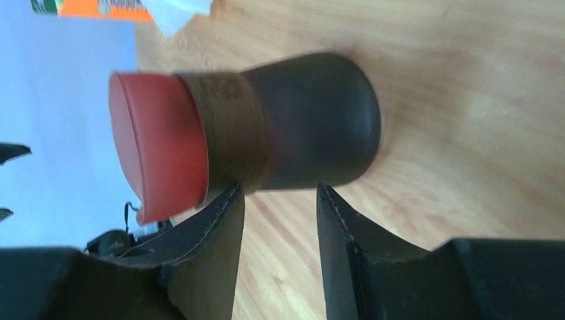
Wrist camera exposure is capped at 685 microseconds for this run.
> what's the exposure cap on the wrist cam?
It's capped at 685 microseconds.
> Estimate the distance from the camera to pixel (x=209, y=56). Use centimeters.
36.6
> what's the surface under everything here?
Light wood-look surface
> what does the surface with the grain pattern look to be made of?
Wood or wood laminate
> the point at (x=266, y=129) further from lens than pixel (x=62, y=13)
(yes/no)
no
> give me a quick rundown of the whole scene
Two dark gripper fingers point into the view over a light wood-look surface. Just beyond them is a rounded object with red, brown and black sections. There's a pale blue-white area on the left, with some orange, green and white items at the top left.
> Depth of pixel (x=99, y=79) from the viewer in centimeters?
71.5
